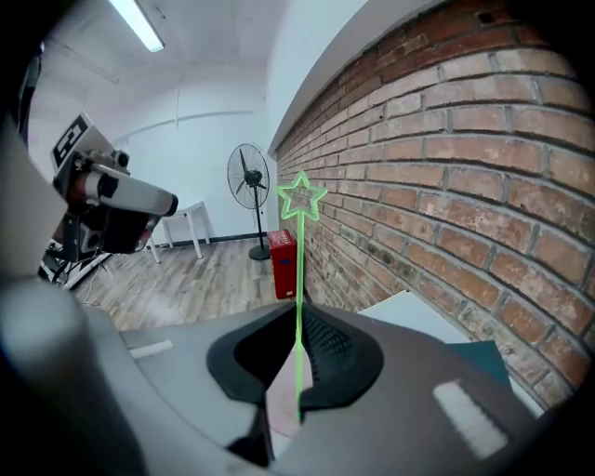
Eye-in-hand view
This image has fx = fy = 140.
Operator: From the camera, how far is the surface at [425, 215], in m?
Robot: The depth is 0.245 metres.
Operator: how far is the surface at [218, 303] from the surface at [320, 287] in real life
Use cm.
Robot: ~95.0 centimetres
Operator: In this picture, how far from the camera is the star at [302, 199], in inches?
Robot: It's 40.5 inches away.
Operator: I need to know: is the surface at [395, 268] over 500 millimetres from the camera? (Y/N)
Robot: N
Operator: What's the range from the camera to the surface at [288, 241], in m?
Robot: Somewhere near 1.093 metres.
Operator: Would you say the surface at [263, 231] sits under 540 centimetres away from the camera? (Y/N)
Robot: Y
